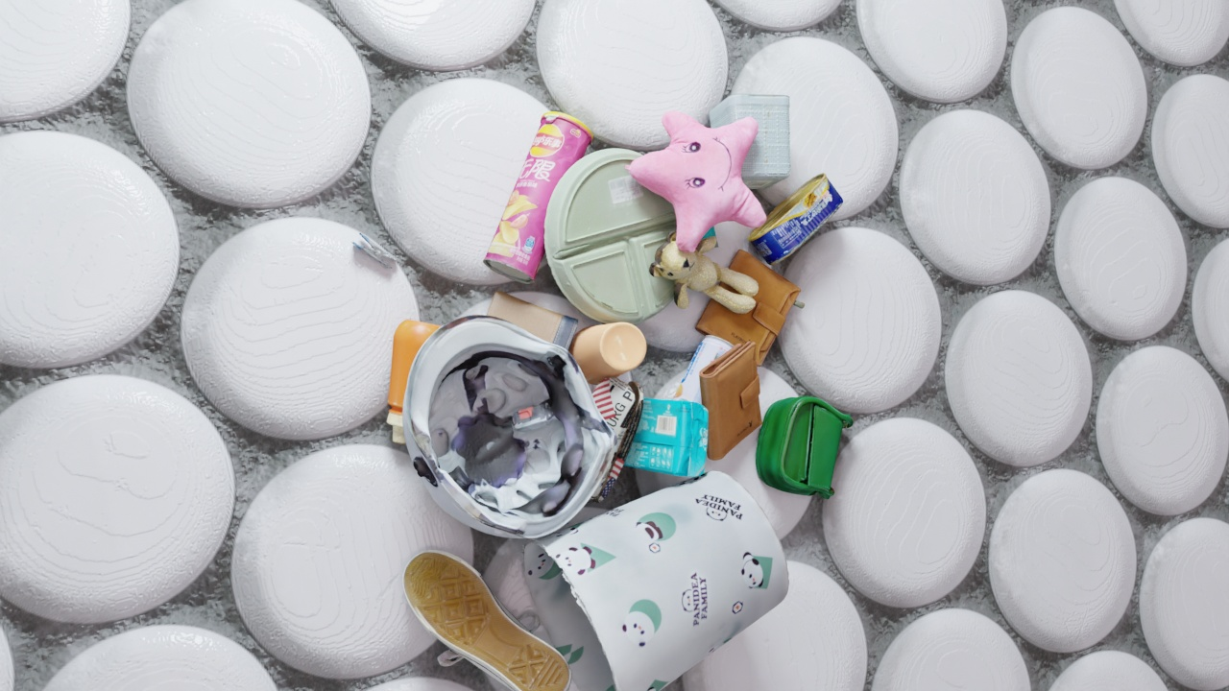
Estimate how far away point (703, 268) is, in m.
1.119
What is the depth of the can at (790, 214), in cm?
122.1
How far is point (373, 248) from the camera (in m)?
1.065
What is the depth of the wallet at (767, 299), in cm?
121.5
